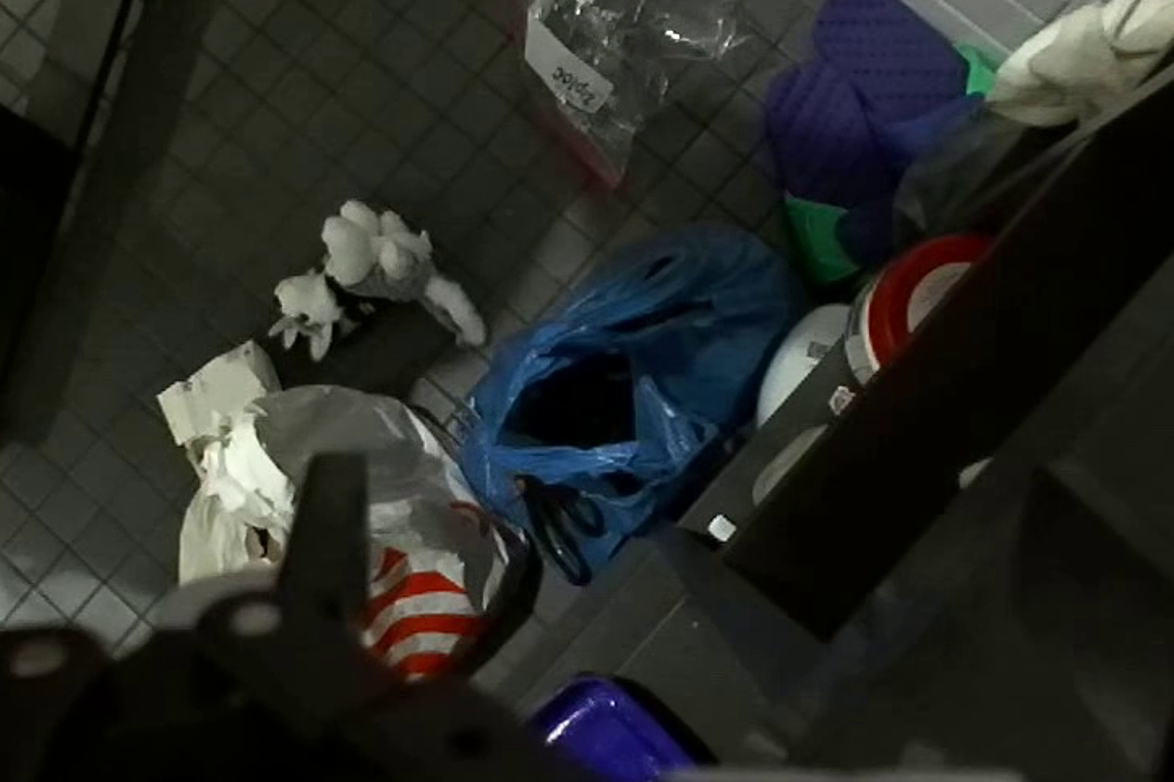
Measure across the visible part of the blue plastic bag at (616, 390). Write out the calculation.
Physical size ~ 32.9 cm
Endpoints: (506, 519), (751, 235)
Size in pixels = sqrt((751 - 506)**2 + (519 - 235)**2) = 375 px
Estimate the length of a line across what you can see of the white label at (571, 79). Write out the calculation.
Physical size ~ 10.1 cm
Endpoints: (523, 37), (603, 106)
Size in pixels = sqrt((603 - 523)**2 + (106 - 37)**2) = 106 px
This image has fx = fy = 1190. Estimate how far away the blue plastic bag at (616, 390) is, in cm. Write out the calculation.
Depth = focal length * physical size / size in pixels = 1190 * 32.9 / 375 = 104.4 cm
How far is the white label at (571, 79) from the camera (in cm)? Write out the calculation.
Depth = focal length * physical size / size in pixels = 1190 * 10.1 / 106 = 113.4 cm
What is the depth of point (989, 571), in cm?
20.0
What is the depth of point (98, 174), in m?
1.215
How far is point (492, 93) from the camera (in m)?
1.186
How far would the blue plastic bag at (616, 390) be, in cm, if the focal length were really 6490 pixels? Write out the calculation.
Depth = focal length * physical size / size in pixels = 6490 * 32.9 / 375 = 569.4 cm
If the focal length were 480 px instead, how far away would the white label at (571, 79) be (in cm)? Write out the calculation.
Depth = focal length * physical size / size in pixels = 480 * 10.1 / 106 = 45.7 cm
